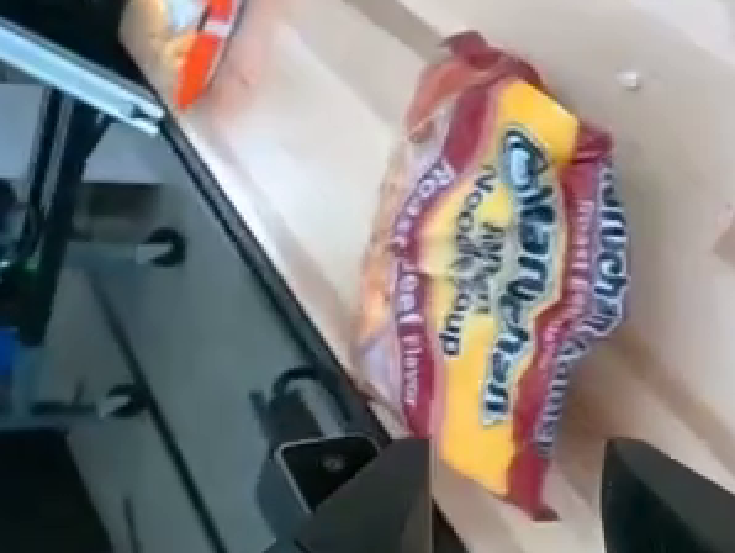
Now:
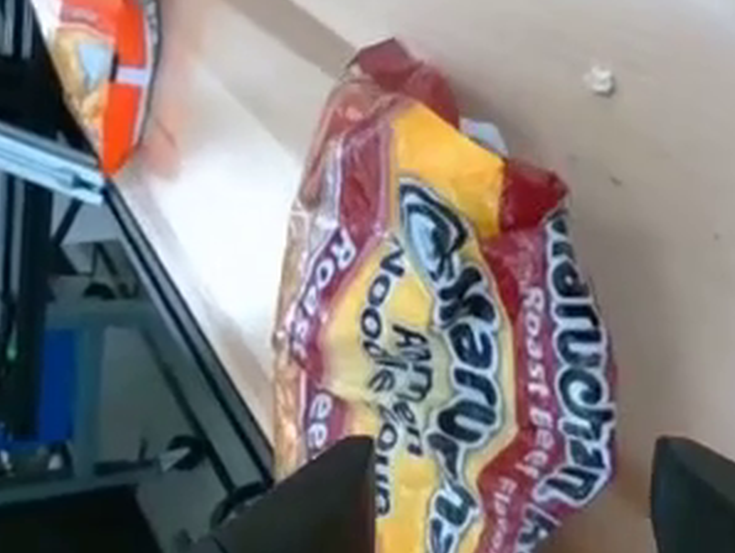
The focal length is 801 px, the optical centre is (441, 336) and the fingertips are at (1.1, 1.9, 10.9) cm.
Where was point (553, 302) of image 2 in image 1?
[599, 209]
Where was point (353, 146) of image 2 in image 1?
[463, 101]
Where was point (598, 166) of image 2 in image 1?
[624, 135]
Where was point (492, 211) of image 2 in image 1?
[567, 151]
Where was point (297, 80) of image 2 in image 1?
[382, 51]
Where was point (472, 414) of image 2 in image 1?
[529, 286]
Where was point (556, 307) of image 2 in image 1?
[600, 212]
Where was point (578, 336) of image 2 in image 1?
[612, 231]
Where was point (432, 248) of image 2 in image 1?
[525, 171]
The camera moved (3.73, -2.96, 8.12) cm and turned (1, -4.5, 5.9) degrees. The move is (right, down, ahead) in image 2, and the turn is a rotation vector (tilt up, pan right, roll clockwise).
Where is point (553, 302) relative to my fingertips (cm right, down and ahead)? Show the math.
Match in image 1: (599, 209)
Lens distortion: small
Without the rotation = (599, 209) rotated by (-1, 4.5, -5.9) degrees = (651, 202)
Disparity in y = 202 - 302 = -100 px
Pixels from centre = 202 - 336 = -134 px
Depth = (focal length · move down - pixels from centre · move ahead) / disparity = (801 · (-2.96) - (-134) · 8.12) / (-100) = (-2370.96 - (-1088.08)) / (-100) = -1282.88 / (-100) = 12.8 cm
Right of the camera = (x - centre x) · depth / focal length = (553 - 441) · 12.8 / 801 = 1.8 cm
Down from the camera = (y - centre y) · depth / focal length = (302 - 336) · 12.8 / 801 = -0.5 cm
Offset = (right, down, depth) - fingertips = (1.8, -0.5, 12.8) - (1.1, 1.9, 10.9) = (0.7, -2.4, 1.9) cm
Would the fingertips close on that exact spot? no
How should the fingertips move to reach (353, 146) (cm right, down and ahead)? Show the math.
Match in image 1: (463, 101)
Lens distortion: small
Without the rotation = (463, 101) rotated by (-1, 4.5, -5.9) degrees = (502, 111)
Disparity in x = 502 - 353 = 149 px
Pixels from centre = 502 - 441 = 61 px
Depth = (focal length · move right - pixels from centre · move ahead) / disparity = (801 · 3.73 - 61 · 8.12) / 149 = (2987.73 - 495.32) / 149 = 2492.41 / 149 = 16.7 cm
Right of the camera = (x - centre x) · depth / focal length = (353 - 441) · 16.7 / 801 = -1.8 cm
Down from the camera = (y - centre y) · depth / focal length = (146 - 336) · 16.7 / 801 = -4.0 cm
Offset = (right, down, depth) - fingertips = (-1.8, -4.0, 16.7) - (1.1, 1.9, 10.9) = (-2.9, -5.9, 5.8) cm
Would the fingertips close on that exact spot? no
